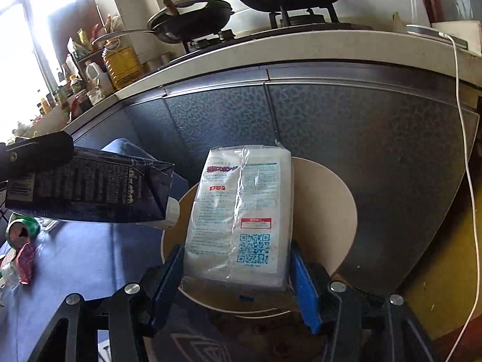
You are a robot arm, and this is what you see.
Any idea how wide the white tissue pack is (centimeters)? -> 5.9 centimeters
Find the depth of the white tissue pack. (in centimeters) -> 11.2 centimeters
